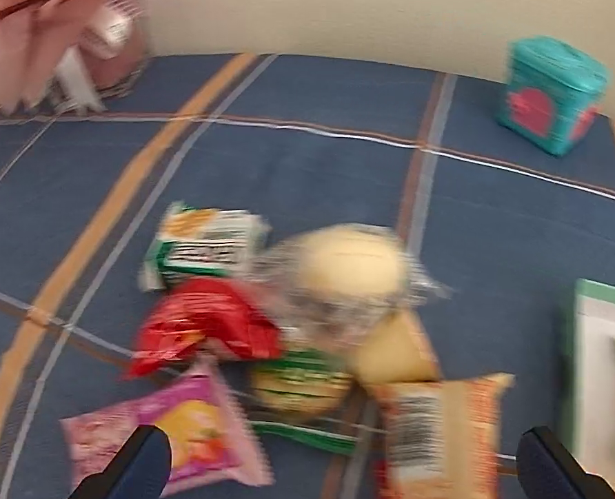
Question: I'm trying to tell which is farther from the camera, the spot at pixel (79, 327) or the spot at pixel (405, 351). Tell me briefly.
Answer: The spot at pixel (79, 327), I'd say.

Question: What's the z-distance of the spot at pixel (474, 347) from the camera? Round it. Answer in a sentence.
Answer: It's 22 cm away.

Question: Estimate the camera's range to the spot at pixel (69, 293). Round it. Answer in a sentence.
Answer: It's 26 cm away.

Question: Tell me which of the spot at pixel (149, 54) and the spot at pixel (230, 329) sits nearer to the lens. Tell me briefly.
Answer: Going with the spot at pixel (230, 329).

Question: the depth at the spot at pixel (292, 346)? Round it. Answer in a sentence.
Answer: The depth is 21 cm.

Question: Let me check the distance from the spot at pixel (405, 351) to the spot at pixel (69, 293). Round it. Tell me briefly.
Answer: 23 cm

